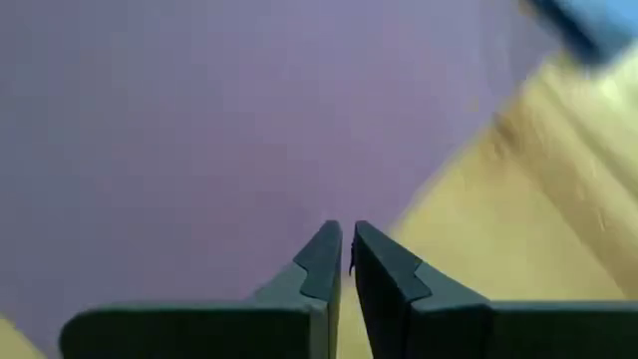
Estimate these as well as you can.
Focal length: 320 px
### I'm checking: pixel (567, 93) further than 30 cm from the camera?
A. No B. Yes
A. No

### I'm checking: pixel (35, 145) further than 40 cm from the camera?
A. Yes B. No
B. No

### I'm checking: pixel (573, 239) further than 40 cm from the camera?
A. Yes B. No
B. No

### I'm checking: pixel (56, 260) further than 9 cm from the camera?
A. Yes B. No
A. Yes

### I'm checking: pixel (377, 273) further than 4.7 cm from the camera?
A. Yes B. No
A. Yes

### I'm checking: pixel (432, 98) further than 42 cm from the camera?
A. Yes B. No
B. No

